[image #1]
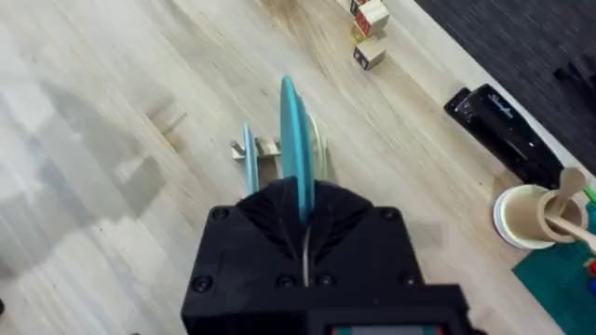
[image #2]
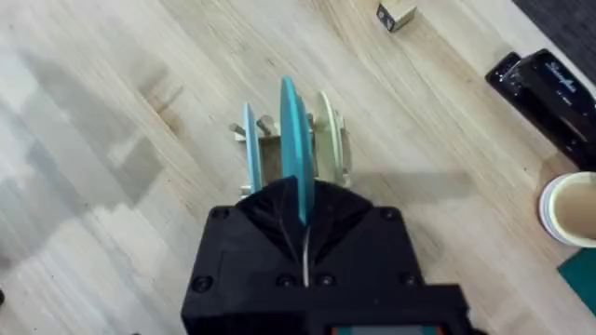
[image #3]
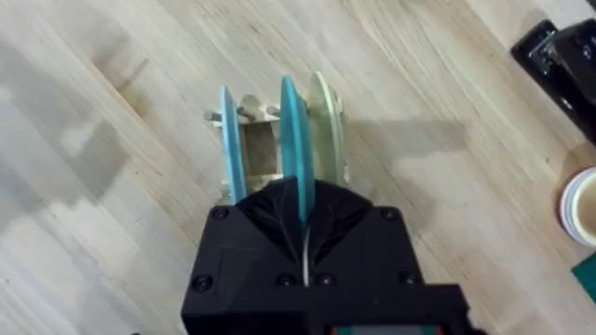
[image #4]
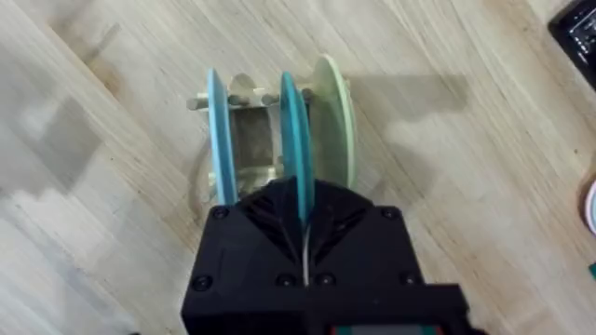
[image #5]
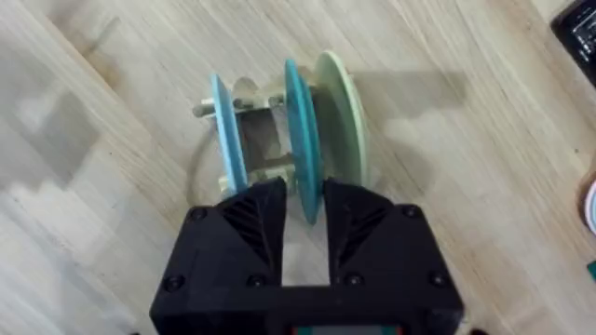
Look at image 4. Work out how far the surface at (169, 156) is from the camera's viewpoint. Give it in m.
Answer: 0.304 meters.
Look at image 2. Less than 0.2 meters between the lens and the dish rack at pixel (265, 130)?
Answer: No.
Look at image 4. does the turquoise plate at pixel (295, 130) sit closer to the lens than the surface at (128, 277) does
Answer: Yes.
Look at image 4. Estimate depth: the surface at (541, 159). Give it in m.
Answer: 0.304 meters.
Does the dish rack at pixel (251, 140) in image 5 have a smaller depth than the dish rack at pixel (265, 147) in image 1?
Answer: Yes.
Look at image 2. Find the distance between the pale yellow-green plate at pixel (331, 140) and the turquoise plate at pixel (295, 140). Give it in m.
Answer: 0.108 meters.
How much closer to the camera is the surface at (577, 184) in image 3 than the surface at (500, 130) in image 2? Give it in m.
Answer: 0.067 meters.
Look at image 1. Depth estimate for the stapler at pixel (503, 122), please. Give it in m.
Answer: 0.412 meters.
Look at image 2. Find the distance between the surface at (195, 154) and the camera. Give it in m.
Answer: 0.411 meters.
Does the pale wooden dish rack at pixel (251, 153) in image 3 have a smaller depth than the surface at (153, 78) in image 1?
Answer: Yes.
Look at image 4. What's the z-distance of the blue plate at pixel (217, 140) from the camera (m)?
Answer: 0.180 meters.
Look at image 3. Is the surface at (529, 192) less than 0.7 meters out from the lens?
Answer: Yes.
